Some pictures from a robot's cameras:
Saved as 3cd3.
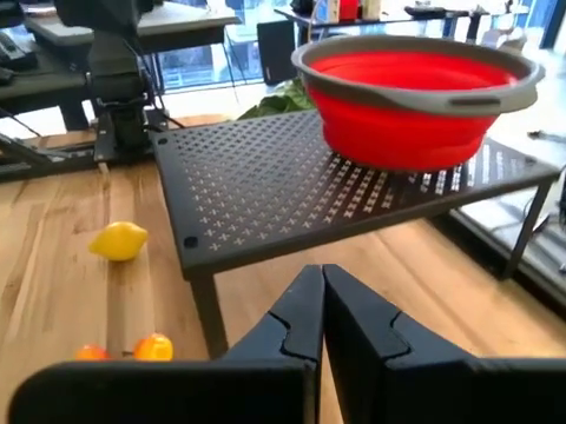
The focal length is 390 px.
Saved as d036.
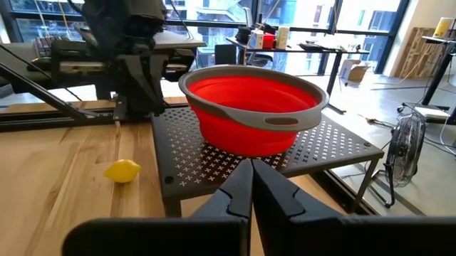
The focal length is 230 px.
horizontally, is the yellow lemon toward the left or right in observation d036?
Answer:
left
